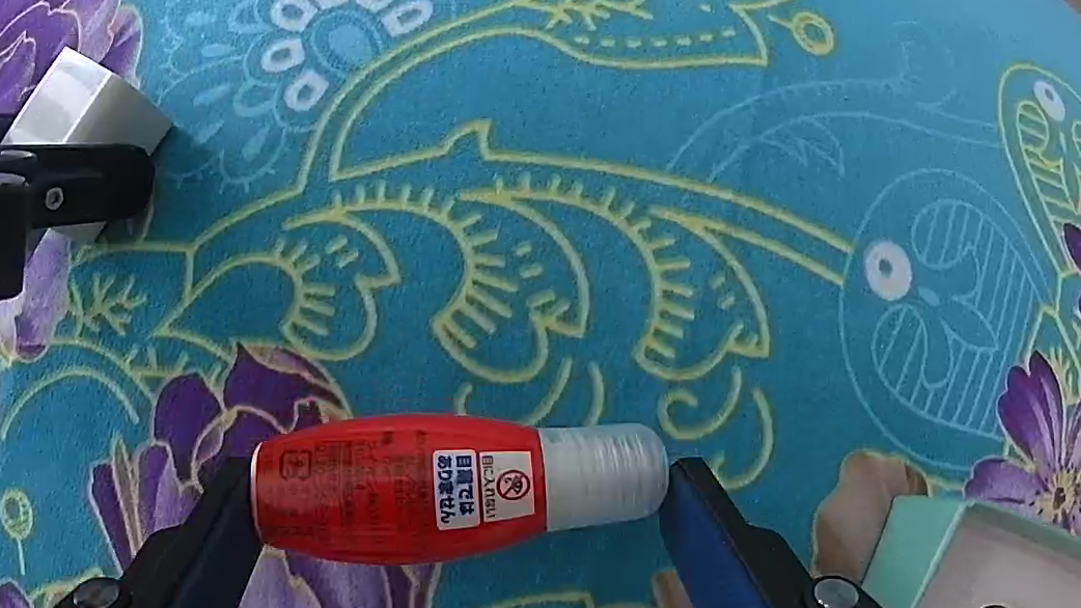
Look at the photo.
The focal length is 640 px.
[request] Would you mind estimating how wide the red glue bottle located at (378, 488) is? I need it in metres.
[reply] about 0.025 metres
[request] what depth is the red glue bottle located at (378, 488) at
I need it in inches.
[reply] about 4.1 inches
